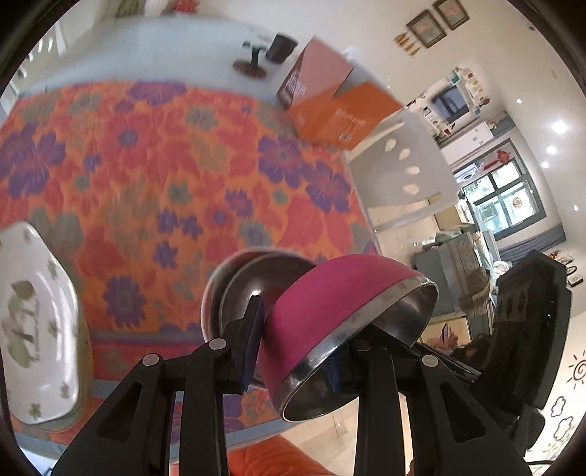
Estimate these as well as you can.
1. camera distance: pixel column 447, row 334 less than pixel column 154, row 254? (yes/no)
No
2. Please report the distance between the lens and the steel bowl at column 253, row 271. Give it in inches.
Approximately 7.2 in.
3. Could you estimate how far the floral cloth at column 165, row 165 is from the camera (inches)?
It's about 9.6 in away.
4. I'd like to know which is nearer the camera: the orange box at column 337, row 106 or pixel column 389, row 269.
Pixel column 389, row 269, by the look of it.
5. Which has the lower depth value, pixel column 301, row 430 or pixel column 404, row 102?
Pixel column 301, row 430, it seems.
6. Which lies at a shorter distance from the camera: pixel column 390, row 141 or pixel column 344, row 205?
That's pixel column 344, row 205.
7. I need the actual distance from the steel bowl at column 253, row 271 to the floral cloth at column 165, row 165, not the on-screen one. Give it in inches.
It's about 7.5 in.
